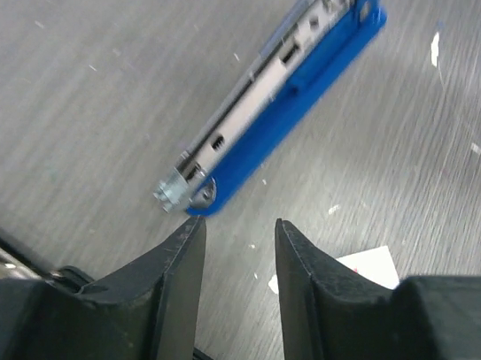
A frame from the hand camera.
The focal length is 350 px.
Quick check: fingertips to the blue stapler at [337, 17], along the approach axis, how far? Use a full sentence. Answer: Measured along the approach axis, the fingertips are short of the blue stapler at [337, 17] by 59 mm.
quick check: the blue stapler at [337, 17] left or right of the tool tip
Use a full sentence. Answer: Aligning the TCP with the blue stapler at [337, 17] requires a shift to the right.
